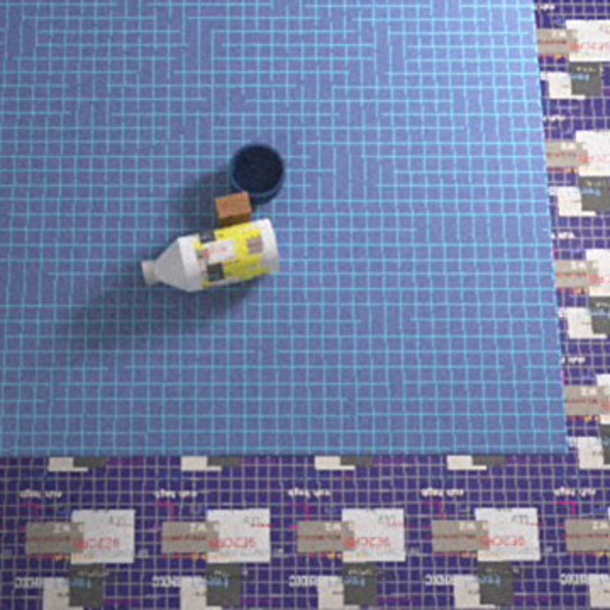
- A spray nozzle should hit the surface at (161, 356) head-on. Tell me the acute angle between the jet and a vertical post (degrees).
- 0 degrees
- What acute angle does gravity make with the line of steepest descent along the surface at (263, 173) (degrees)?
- 90 degrees
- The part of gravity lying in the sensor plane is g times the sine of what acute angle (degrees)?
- 13 degrees
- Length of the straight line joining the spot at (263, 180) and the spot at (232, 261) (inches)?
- 6 inches
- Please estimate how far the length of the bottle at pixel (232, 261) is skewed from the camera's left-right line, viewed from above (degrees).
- 14 degrees
